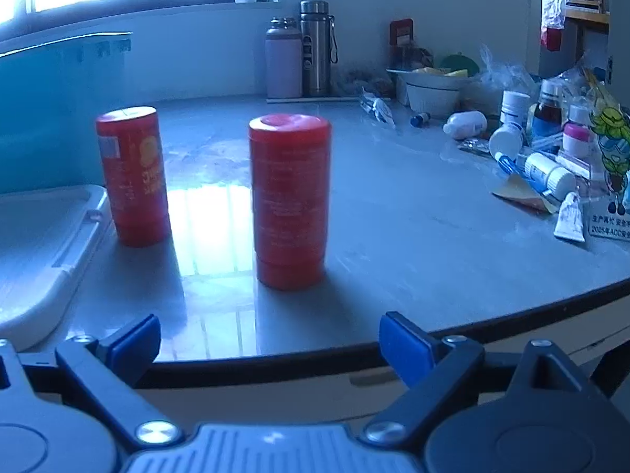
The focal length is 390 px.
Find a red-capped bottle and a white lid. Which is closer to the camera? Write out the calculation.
Red-capped bottle: at (289, 146), depth ≈ 21.0 cm
White lid: at (560, 179), depth ≈ 35.6 cm
Comparison: 21.0 < 35.6
Answer: red-capped bottle
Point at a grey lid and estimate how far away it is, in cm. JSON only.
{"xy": [306, 6], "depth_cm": 80.6}
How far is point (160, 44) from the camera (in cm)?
85.2
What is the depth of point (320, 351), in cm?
20.7
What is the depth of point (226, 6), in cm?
82.7
